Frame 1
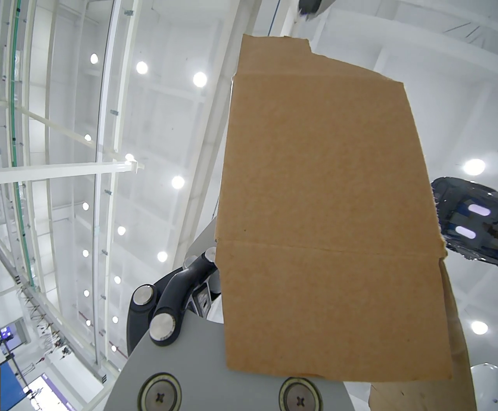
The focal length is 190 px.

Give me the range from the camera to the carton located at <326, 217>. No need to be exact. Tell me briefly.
Depth: 57 mm.

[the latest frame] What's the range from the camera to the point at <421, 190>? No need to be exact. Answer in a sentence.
It's 57 mm away.

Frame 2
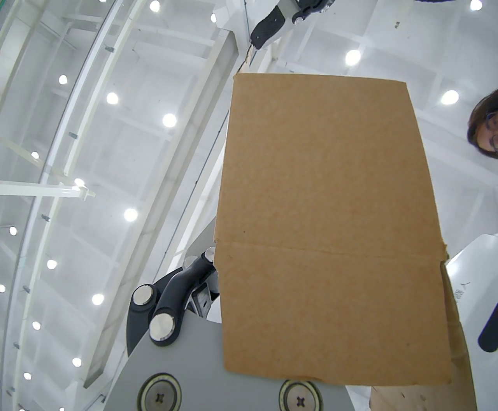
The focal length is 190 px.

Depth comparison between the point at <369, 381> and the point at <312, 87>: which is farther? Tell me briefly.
Probably the point at <312, 87>.

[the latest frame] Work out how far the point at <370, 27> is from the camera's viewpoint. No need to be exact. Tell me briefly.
2460 mm from the camera.

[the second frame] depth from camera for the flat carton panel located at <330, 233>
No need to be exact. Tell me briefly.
Looks like 55 mm.

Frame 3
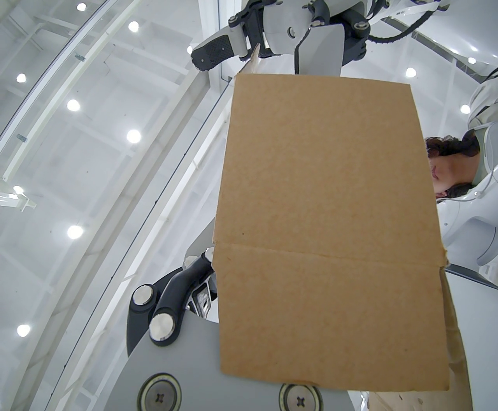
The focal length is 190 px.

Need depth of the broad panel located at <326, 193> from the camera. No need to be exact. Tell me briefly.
About 59 mm from the camera.

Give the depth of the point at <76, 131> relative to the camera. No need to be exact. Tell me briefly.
Somewhere near 3128 mm.

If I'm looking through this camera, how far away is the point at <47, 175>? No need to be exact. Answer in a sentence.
The camera is 3115 mm from the point at <47, 175>.

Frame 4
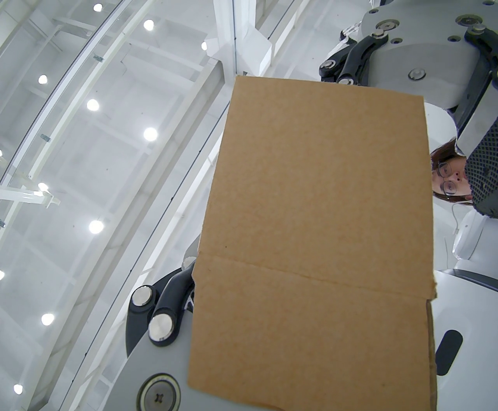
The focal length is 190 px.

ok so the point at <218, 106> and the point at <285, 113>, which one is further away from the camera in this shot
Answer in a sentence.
That would be the point at <218, 106>.

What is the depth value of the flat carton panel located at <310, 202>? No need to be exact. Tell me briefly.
Estimated at 56 mm.

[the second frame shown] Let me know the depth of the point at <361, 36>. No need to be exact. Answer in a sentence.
The camera is 2525 mm from the point at <361, 36>.

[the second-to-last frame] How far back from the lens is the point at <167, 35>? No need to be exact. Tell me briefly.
3228 mm.

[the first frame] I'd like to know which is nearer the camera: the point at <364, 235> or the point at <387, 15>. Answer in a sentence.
That's the point at <364, 235>.

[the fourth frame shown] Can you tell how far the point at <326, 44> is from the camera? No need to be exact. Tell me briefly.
About 3302 mm.

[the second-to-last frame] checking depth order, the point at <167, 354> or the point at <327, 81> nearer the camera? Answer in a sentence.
The point at <167, 354> sits closer.

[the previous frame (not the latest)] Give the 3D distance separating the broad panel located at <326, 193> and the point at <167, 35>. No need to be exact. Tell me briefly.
About 4526 mm, straight-line.

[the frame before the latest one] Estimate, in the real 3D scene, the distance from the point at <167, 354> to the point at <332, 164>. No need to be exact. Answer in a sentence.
It comes to 79 mm.

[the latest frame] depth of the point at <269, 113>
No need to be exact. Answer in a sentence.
The point at <269, 113> sits about 68 mm away.

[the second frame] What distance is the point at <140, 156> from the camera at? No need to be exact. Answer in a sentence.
The depth is 3524 mm.

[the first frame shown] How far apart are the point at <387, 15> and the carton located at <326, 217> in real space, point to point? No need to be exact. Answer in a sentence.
It comes to 3382 mm.

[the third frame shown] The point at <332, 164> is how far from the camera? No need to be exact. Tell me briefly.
Around 62 mm.

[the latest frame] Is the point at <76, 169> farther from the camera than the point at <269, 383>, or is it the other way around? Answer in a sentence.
It would be the point at <76, 169>.

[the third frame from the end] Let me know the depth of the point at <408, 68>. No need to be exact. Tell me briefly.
Roughly 2365 mm from the viewpoint.

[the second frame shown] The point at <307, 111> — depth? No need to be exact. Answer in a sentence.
I'd say 71 mm.

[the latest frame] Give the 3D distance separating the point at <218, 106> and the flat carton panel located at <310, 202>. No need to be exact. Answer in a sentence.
They're about 4111 mm apart.

